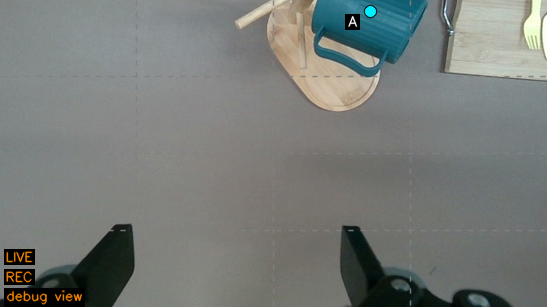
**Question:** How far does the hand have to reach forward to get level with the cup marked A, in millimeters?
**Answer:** 184 mm

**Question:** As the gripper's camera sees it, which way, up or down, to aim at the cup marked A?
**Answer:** up

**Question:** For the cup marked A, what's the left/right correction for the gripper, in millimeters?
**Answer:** right by 116 mm

